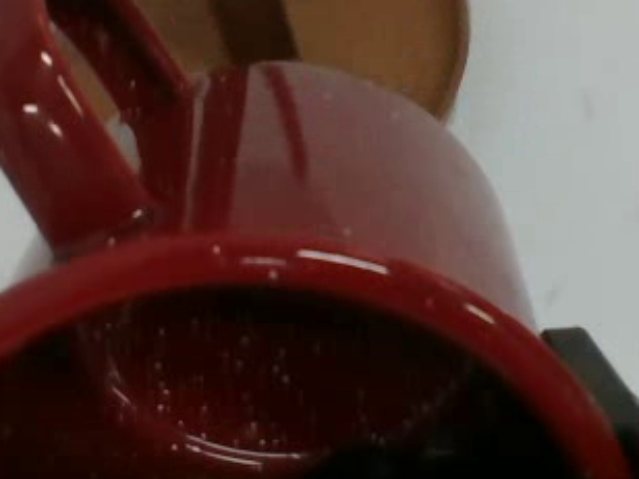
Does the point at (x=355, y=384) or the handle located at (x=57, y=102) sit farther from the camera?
the point at (x=355, y=384)
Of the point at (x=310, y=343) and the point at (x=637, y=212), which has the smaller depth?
the point at (x=310, y=343)
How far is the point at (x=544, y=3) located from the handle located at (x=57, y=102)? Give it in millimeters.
about 331 mm
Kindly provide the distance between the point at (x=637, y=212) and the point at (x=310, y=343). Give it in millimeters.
about 221 mm
